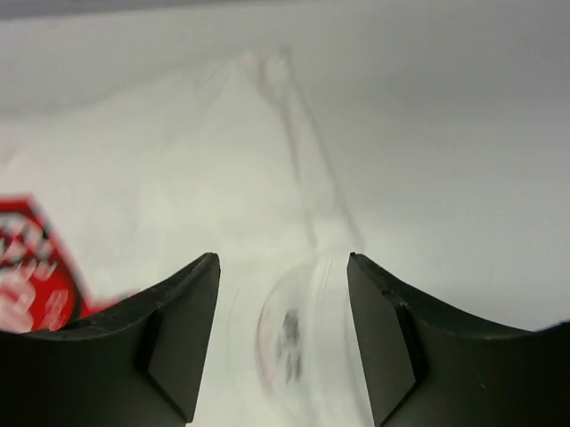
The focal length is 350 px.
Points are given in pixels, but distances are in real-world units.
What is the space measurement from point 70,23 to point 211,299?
310 millimetres

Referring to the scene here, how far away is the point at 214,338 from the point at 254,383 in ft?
0.147

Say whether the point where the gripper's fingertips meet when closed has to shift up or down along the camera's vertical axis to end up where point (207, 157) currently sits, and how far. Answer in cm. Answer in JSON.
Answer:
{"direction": "up", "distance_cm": 6.6}

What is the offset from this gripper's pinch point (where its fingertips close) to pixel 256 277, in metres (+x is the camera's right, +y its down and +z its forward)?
(-0.019, 0.030, 0.124)

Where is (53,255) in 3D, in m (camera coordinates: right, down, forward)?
(-0.179, 0.034, 0.273)

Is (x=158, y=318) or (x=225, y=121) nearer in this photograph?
(x=158, y=318)

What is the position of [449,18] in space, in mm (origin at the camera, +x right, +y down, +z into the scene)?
(151, -174, 312)

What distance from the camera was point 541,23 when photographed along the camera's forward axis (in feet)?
1.024

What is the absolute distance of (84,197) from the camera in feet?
0.920

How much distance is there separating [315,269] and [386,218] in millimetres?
70

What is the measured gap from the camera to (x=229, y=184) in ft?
0.932

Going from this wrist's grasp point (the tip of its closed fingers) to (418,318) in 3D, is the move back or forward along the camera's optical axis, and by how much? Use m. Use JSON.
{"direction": "back", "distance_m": 0.074}

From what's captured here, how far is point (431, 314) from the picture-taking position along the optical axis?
0.078m

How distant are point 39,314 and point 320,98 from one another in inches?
11.09

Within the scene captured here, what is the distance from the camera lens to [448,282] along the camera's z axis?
10.82 inches

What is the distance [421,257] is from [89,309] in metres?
0.262

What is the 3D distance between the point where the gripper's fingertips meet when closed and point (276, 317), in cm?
13.3

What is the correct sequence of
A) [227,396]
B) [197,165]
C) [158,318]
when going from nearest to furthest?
1. [158,318]
2. [227,396]
3. [197,165]

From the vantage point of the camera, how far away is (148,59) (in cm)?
30.1

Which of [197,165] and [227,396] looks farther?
[197,165]

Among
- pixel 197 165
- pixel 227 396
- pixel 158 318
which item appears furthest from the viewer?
pixel 197 165

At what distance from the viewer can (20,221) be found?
0.907 feet

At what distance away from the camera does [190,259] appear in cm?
27.4

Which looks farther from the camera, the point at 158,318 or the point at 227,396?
the point at 227,396

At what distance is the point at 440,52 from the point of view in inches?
12.04

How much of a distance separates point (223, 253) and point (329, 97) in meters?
0.157

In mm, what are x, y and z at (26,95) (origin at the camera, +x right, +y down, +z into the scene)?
(-217, -99, 294)
